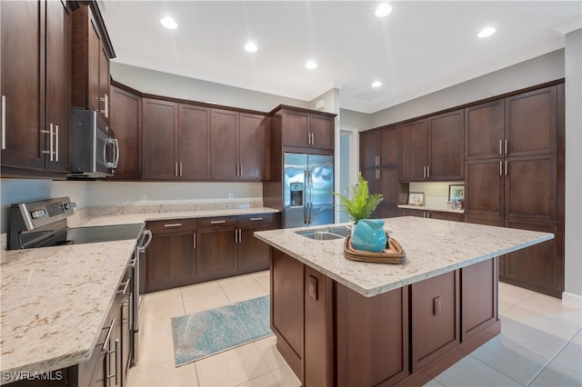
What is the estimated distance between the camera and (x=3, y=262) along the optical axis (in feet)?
4.07

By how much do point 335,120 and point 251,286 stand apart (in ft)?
10.1

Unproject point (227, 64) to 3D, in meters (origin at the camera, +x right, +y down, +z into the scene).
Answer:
(-0.95, -1.93, 3.60)

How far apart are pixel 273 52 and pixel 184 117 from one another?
157cm

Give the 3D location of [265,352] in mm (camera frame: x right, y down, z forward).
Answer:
(-205, 1298, 1957)

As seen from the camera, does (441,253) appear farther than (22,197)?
No

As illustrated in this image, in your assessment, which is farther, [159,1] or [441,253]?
[159,1]

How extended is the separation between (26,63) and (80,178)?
1.55m

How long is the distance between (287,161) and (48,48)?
279 centimetres

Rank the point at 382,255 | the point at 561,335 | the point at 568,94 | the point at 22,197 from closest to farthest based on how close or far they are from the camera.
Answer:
the point at 382,255 → the point at 22,197 → the point at 561,335 → the point at 568,94

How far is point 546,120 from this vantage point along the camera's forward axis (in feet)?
9.30

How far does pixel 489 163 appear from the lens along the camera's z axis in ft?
10.9

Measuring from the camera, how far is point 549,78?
3072mm

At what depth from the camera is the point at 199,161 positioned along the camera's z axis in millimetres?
3596

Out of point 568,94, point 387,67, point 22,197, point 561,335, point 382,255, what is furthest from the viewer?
point 387,67

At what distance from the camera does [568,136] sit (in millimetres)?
2611

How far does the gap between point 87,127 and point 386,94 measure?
4.91 metres

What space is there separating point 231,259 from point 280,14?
10.2ft

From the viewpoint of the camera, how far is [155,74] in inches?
140

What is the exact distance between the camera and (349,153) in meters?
5.53

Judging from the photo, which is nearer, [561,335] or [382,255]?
[382,255]

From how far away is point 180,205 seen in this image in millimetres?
3686

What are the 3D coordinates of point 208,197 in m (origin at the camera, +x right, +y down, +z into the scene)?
(-1.35, 0.07, 3.93)
